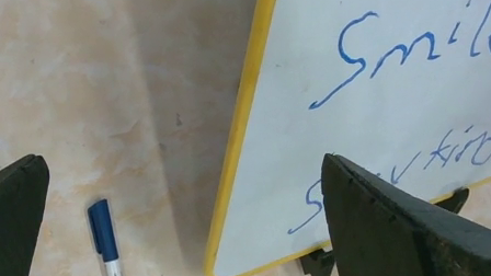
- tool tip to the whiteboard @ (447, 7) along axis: 11.3 centimeters.
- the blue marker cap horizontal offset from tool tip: 5.8 centimeters left.
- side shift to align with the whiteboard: 13.6 centimeters right.
